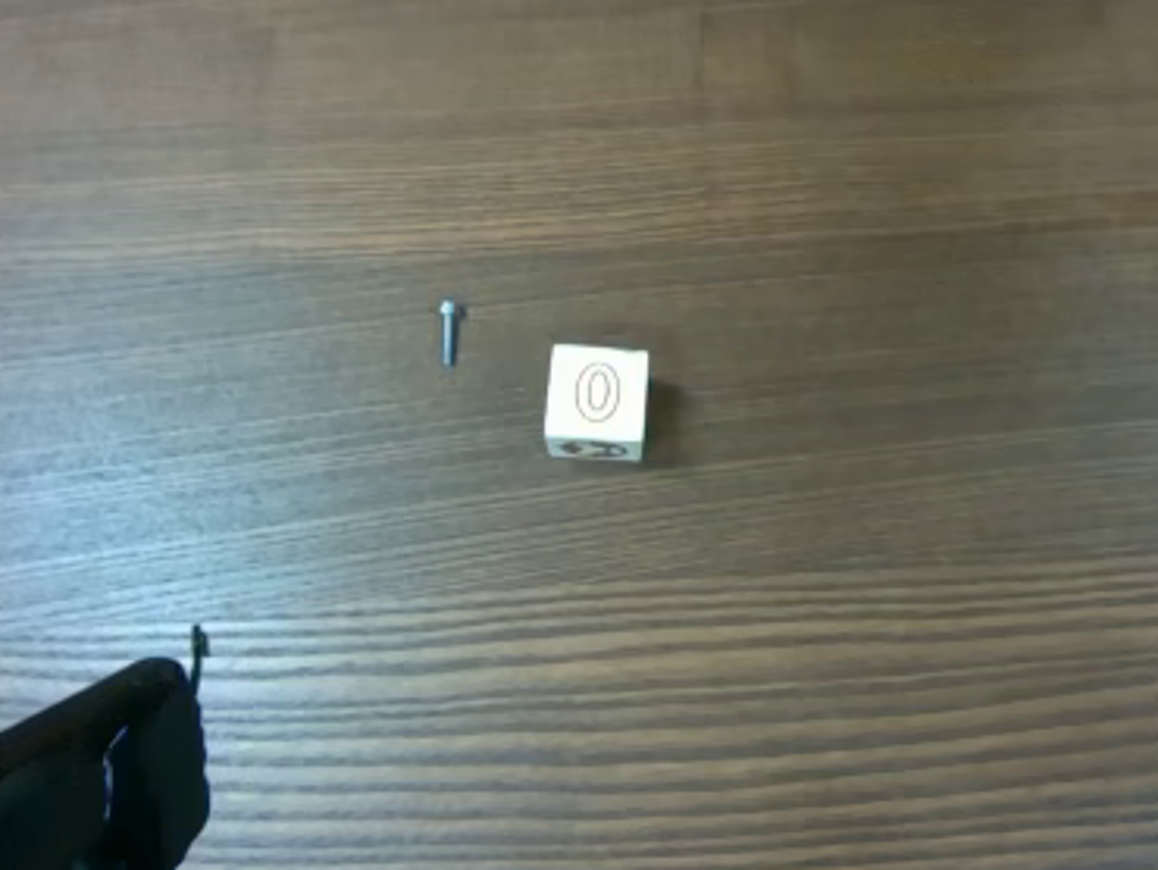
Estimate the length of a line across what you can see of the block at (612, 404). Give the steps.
Actual size: about 3.0 cm
Endpoints: (550, 399), (646, 408)
Apparent size = sqrt((646 - 550)^2 + (408 - 399)^2) = 96 px
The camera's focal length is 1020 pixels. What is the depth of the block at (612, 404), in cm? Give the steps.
Distance from the camera = focal length * actual size / apparent size = 1020 * 3.0 / 96 = 31.9 cm
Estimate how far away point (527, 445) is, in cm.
33.8
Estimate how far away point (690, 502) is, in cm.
33.7
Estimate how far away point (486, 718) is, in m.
0.309
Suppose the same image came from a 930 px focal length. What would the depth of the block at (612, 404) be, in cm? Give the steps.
Distance from the camera = focal length * actual size / apparent size = 930 * 3.0 / 96 = 29.1 cm
